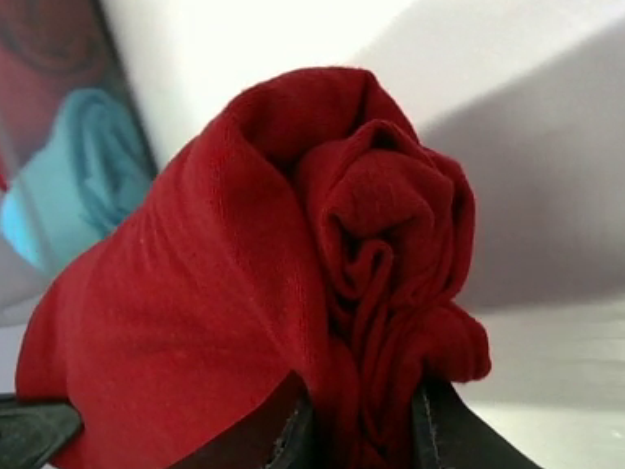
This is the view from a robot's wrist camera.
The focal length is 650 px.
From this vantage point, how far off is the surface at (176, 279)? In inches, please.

6.6 inches, roughly.

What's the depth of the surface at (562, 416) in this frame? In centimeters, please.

It's 20.8 centimeters away.

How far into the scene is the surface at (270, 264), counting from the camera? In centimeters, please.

Its depth is about 12.2 centimeters.

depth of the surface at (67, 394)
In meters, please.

Its depth is about 0.287 meters.

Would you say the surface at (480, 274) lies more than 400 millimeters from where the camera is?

no

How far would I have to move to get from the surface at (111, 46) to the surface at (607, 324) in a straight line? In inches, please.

About 14.2 inches.

